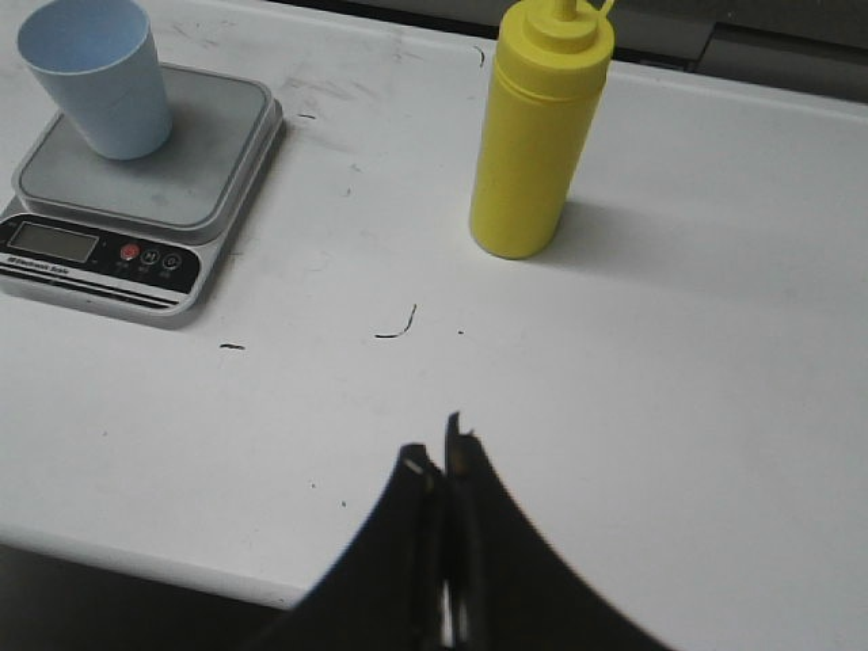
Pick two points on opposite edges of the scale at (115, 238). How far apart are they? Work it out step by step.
True span ≈ 14.8 cm
Edges: (35, 143), (232, 232)
Span in pixels = √((232 - 35)² + (232 - 143)²) = 216 px
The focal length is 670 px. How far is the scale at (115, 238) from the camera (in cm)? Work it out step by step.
Distance = focal length × true span / span in pixels = 670 × 14.8 / 216 = 45.9 cm
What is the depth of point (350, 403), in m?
0.412
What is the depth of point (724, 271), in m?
0.478
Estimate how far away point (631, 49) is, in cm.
59.1
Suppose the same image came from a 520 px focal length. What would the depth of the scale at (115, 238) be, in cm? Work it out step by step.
Distance = focal length × true span / span in pixels = 520 × 14.8 / 216 = 35.6 cm
